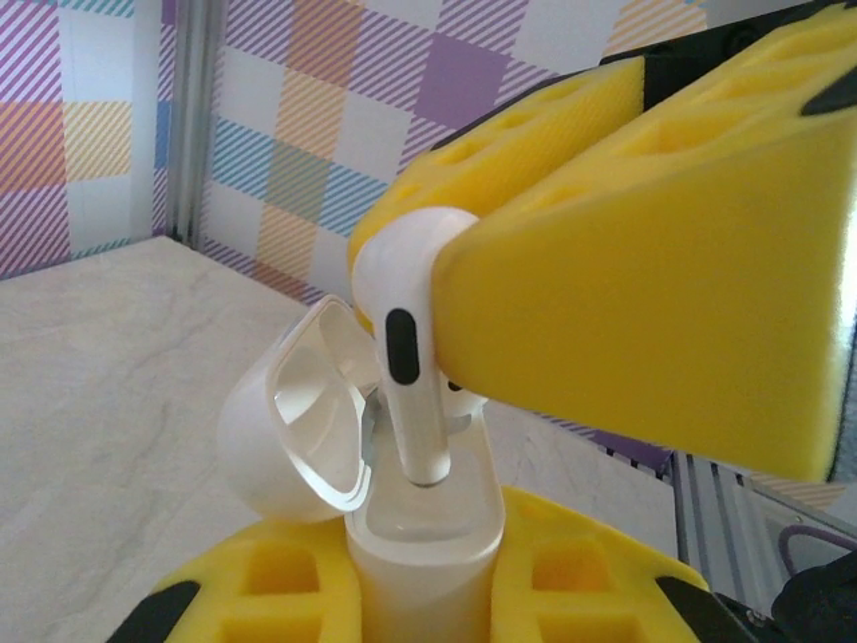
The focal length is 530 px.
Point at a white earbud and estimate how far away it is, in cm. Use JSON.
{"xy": [391, 281], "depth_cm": 5.1}
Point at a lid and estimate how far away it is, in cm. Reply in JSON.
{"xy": [289, 432], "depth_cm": 5.9}
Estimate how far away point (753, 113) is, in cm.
4.8
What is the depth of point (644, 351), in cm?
4.7
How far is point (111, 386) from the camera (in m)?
0.45
